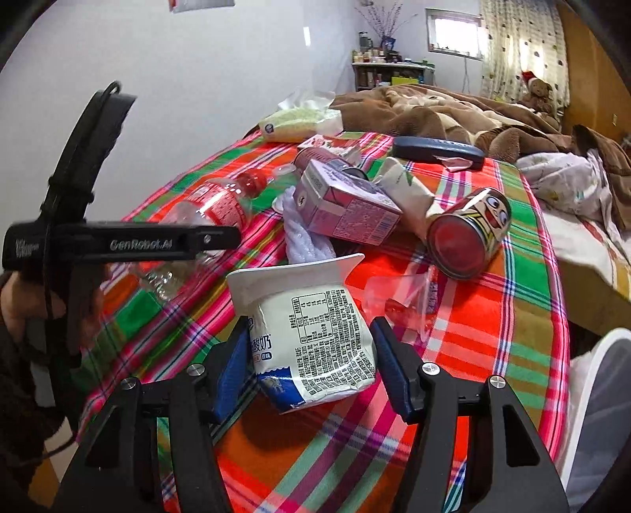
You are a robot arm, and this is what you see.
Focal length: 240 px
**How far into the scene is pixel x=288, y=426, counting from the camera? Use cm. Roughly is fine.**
11 centimetres

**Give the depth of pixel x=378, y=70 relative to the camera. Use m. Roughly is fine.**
1.71 metres

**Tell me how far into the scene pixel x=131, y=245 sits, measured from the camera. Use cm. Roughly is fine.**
9 centimetres

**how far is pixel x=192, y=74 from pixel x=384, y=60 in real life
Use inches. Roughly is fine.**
70 inches

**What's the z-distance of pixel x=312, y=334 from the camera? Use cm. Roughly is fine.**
10 centimetres

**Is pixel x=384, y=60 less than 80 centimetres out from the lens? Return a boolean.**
false

